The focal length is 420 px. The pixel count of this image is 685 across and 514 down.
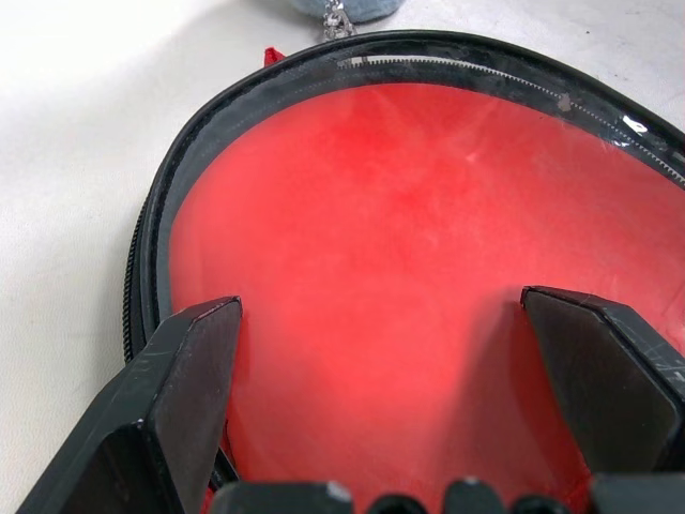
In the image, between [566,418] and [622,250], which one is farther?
[622,250]

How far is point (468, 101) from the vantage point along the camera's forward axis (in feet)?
0.471

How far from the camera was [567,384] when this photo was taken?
3.30 inches

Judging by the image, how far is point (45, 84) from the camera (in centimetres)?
16.2

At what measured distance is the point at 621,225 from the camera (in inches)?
4.83

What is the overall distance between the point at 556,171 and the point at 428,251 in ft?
0.177

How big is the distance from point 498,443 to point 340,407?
0.035 meters

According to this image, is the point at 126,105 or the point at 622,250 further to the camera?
the point at 126,105

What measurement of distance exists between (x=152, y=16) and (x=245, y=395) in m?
0.179

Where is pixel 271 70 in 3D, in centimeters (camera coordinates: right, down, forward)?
(-2.2, -6.4, 13.8)

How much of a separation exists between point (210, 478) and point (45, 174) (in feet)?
0.399

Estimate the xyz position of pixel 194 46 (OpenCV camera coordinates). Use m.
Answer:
(-0.061, -0.093, 0.177)

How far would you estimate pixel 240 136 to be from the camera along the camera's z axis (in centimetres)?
13.1

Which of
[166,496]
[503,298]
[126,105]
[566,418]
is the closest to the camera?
[166,496]

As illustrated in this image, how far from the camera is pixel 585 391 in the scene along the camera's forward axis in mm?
77

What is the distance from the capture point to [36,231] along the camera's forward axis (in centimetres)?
13.1

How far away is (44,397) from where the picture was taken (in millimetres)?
108

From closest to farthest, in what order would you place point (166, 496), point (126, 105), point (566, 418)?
point (166, 496), point (566, 418), point (126, 105)

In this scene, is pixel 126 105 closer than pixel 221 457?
No

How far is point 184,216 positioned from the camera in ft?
0.373

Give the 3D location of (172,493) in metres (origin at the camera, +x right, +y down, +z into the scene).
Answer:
(-0.024, 0.034, 0.062)

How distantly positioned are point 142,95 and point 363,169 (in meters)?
0.096
